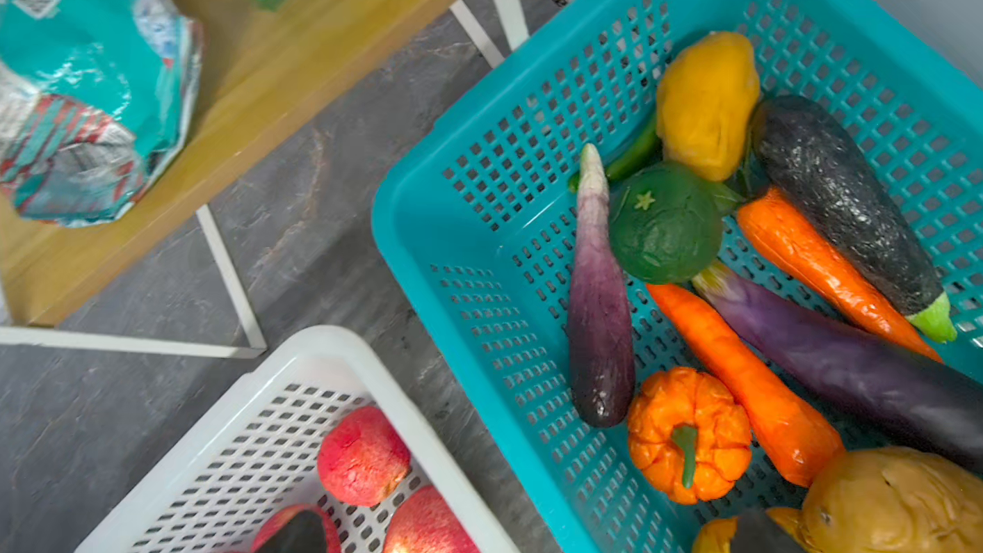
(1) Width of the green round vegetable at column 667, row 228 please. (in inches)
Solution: 2.5 inches
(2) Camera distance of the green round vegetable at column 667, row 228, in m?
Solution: 0.256 metres
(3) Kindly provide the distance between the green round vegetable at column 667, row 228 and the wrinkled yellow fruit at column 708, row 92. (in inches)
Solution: 3.1 inches
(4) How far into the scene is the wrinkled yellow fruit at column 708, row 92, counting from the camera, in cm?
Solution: 26.8 centimetres
